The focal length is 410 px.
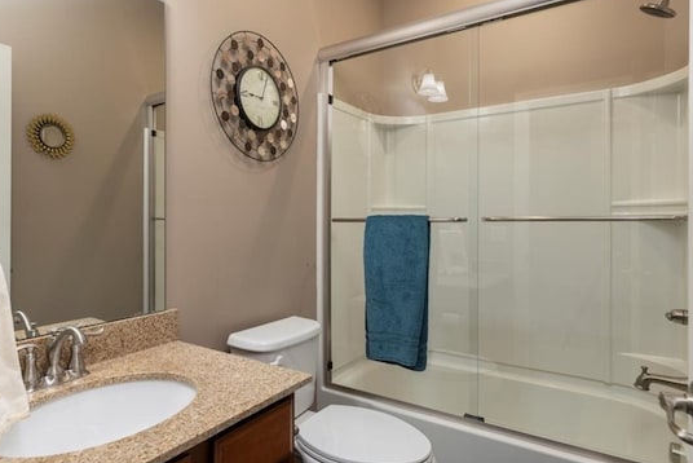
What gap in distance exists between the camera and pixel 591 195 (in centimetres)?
210

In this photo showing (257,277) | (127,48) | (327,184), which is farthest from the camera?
(327,184)

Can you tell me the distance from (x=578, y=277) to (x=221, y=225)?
177cm

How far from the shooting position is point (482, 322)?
7.46ft

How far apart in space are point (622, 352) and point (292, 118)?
1899 millimetres

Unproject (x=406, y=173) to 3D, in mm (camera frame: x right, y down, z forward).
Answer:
(341, -335, 2394)

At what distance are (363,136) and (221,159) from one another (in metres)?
1.02

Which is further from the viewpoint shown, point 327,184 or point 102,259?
point 327,184

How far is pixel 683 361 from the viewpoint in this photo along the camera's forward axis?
1.84 m

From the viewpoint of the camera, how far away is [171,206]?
136 centimetres

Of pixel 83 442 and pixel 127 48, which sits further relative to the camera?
pixel 127 48

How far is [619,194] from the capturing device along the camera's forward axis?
2016 millimetres

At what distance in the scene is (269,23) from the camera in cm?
176

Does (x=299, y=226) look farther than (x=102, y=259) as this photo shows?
Yes

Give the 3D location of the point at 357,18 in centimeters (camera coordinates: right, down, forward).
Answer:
(6, -128, 244)

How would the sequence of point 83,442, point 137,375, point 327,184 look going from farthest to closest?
point 327,184 → point 137,375 → point 83,442

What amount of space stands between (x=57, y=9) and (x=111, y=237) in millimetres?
647

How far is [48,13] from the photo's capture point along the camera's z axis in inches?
41.3

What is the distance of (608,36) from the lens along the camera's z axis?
1.99m

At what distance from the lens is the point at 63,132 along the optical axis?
1.09m

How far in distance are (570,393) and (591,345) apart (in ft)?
0.84

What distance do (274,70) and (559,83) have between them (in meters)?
1.47

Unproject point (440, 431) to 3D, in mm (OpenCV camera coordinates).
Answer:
(394, 850, 1798)
